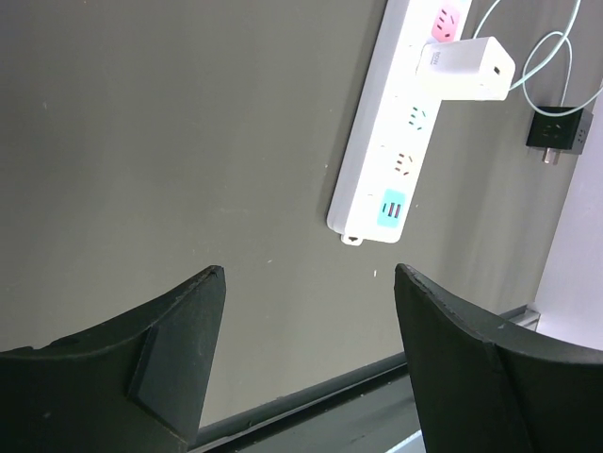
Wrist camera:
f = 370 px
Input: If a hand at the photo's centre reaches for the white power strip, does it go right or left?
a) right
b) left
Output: a
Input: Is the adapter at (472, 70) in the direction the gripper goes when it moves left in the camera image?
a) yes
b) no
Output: b
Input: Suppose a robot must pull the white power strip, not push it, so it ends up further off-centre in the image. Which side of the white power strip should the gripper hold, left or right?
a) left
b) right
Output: b
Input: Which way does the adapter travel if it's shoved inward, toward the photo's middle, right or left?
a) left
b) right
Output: a
